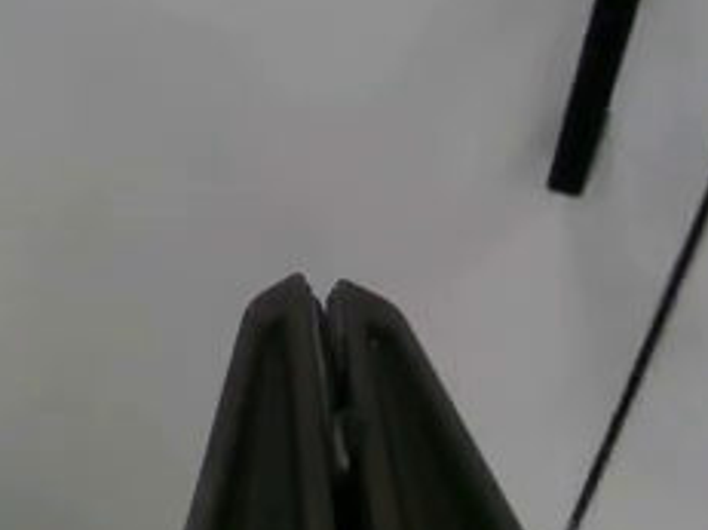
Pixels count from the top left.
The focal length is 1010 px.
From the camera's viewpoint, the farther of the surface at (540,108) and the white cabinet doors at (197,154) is the white cabinet doors at (197,154).
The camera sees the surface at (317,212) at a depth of three hundred forty-six millimetres.
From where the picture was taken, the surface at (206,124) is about three hundred forty millimetres away.
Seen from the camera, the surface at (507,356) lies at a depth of three hundred fifty-five millimetres.
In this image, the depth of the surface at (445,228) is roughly three hundred thirty-three millimetres.
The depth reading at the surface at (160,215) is three hundred seventy millimetres.
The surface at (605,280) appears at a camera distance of three hundred twenty-five millimetres.
